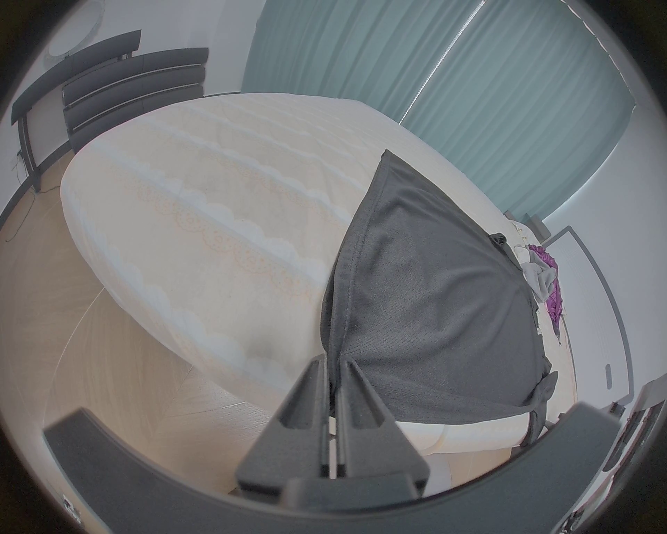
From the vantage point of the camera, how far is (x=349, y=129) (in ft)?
1.233

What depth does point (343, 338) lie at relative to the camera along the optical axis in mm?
104

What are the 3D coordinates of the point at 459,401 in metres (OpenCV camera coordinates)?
(0.108, 0.116, 0.112)

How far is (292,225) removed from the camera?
0.145 m

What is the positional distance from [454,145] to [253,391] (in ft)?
5.934

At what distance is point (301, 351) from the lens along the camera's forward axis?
10.2 cm

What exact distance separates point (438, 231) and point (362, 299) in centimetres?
18.3

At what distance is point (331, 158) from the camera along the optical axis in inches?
9.50

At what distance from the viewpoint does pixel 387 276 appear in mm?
146

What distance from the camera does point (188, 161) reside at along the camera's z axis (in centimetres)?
13.5

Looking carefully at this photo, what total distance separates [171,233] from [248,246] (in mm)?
60

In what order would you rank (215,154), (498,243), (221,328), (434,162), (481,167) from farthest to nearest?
(481,167) > (434,162) > (498,243) > (215,154) > (221,328)

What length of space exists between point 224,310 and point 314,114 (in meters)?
0.477

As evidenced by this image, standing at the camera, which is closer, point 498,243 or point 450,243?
point 450,243

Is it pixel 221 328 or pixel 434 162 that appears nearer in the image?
pixel 221 328

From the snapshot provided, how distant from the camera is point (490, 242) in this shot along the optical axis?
0.361m

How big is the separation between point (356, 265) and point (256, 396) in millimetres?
117

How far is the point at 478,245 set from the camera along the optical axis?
293 millimetres

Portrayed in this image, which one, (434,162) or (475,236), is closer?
(475,236)

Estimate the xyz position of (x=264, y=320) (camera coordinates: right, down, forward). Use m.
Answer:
(-0.042, 0.033, 0.104)

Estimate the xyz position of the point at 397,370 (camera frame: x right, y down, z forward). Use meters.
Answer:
(0.044, 0.072, 0.110)

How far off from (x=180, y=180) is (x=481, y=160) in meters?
1.867

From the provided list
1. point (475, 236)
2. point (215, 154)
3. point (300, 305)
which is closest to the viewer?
point (300, 305)
